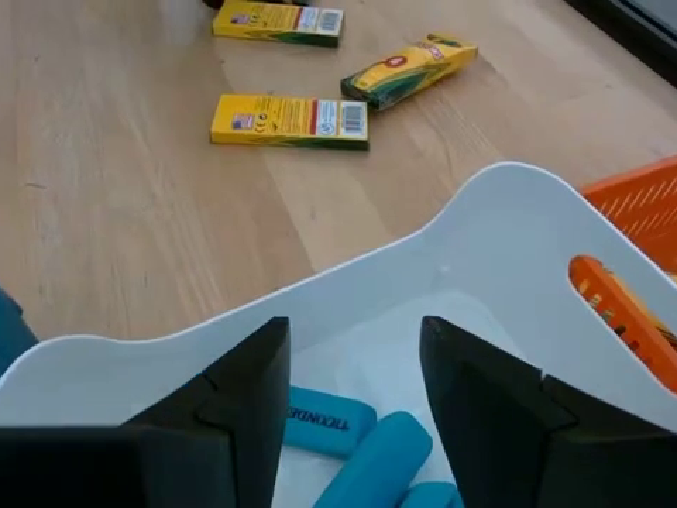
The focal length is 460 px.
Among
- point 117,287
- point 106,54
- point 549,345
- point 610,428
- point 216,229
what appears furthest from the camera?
point 106,54

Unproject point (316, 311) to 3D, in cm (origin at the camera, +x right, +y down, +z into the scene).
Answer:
(-0.9, 2.4, 18.8)

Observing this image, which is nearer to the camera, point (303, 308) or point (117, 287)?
point (303, 308)

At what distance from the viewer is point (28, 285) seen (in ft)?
0.712

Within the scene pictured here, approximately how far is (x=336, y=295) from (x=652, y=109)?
0.933 feet

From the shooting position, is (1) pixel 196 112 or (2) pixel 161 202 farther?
(1) pixel 196 112

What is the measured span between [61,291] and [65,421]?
0.112 meters

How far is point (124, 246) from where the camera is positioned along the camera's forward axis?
234 millimetres

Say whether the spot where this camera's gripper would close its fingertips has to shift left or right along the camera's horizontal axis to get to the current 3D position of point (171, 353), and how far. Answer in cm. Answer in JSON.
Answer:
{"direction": "left", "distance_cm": 6.1}

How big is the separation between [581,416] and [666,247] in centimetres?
24.5

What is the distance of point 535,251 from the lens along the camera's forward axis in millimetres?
186

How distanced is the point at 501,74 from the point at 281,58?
16.1 cm

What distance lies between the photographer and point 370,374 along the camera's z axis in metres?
0.203

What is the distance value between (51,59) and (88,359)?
0.943 ft

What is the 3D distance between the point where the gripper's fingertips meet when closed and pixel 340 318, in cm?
9.6

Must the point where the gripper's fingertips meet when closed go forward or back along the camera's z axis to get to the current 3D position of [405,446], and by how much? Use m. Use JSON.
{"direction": "forward", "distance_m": 0.063}

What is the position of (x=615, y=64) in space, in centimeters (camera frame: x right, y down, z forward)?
(20.8, -14.3, 35.4)

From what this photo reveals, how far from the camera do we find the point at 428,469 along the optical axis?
18.2cm

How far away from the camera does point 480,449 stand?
0.078 m

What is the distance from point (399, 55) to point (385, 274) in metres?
0.185

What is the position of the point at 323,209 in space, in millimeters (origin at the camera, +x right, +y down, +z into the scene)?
(-9, -25, 257)

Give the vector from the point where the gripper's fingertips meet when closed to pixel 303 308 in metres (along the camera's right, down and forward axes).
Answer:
(-0.018, 0.002, 0.070)

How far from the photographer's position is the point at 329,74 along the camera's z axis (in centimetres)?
32.7

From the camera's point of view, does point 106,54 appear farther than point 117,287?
Yes

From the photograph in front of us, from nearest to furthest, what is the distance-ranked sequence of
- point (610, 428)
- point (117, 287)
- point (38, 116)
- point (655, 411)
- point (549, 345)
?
point (610, 428)
point (655, 411)
point (549, 345)
point (117, 287)
point (38, 116)

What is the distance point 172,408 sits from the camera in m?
0.061

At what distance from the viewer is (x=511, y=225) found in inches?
7.30
